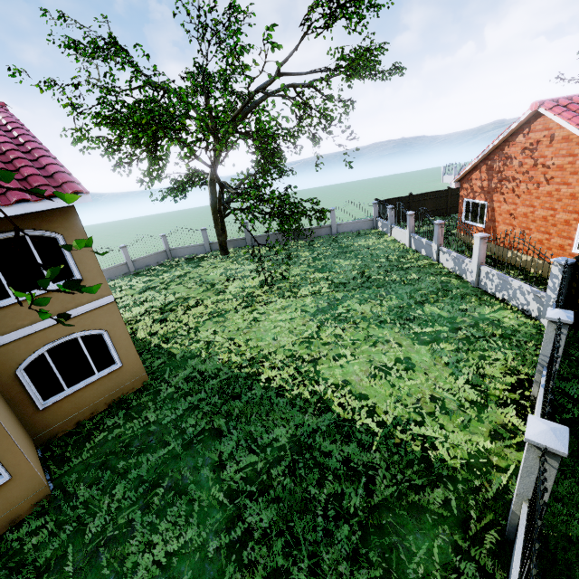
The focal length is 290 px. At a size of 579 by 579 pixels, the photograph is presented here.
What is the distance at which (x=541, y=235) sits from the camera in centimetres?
1251

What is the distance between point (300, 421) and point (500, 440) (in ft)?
15.2

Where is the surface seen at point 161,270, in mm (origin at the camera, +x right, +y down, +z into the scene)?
(-10564, -1530, 23891)

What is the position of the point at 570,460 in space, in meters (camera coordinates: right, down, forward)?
(5.73, 3.50, 5.91)

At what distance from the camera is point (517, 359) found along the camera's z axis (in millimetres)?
8406

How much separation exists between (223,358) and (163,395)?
2.32 m

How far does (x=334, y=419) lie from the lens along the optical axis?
7555 mm

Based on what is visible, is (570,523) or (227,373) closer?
(570,523)

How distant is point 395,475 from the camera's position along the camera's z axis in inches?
245

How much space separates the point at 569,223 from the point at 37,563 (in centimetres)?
1829

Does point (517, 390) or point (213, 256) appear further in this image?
point (213, 256)

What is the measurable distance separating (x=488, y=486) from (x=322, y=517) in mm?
3388

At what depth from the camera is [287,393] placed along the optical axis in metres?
8.48

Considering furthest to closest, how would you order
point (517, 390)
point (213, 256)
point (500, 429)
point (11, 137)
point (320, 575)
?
1. point (213, 256)
2. point (11, 137)
3. point (517, 390)
4. point (500, 429)
5. point (320, 575)

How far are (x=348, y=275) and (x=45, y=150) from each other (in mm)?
13324

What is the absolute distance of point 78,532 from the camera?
5.94 m

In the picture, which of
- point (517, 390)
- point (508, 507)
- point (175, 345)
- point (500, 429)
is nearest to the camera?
point (508, 507)

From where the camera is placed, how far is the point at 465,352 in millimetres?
9062

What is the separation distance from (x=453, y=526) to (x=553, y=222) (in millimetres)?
12450

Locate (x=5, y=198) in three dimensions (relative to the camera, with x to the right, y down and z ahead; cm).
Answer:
(-645, -207, 659)

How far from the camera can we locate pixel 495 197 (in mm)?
14773

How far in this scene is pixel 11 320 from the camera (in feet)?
23.9

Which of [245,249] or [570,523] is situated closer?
[570,523]
